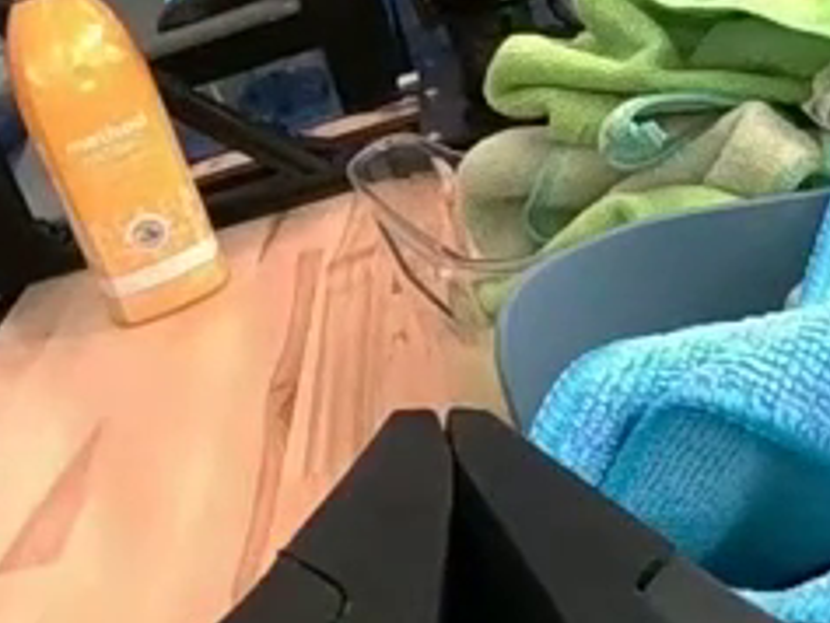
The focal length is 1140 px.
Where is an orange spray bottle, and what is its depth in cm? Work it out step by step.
Pixel: (89, 99)
Edges: (26, 118), (146, 69)
Size in pixels = √((146 − 26)² + (118 − 69)²) = 130 px
Actual size ≈ 7.2 cm
Depth = focal length × actual size / size in pixels = 1140 × 7.2 / 130 = 63.1 cm
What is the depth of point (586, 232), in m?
0.394
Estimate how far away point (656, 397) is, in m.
0.179
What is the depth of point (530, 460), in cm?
9.1
